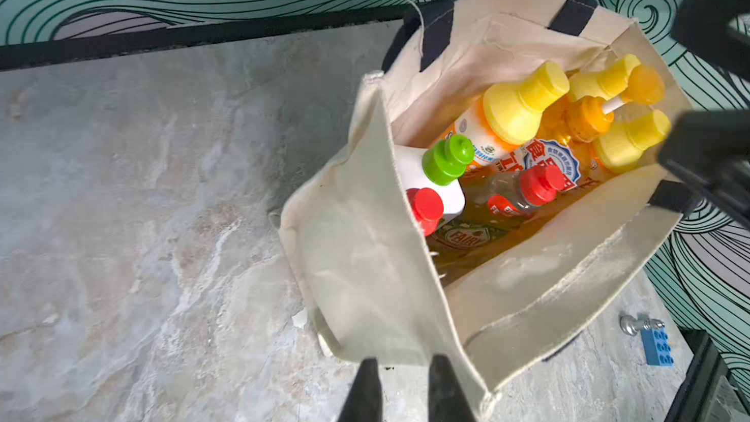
Question: How far forward along the gripper's axis does the amber pump bottle at <593, 116> sit relative to the gripper's fingertips?
A) 11.3 cm
B) 22.4 cm
Answer: B

Question: How much lateral travel brings the tool tip in line with the amber pump bottle at <593, 116>?
A) right by 16.6 cm
B) left by 16.6 cm
Answer: A

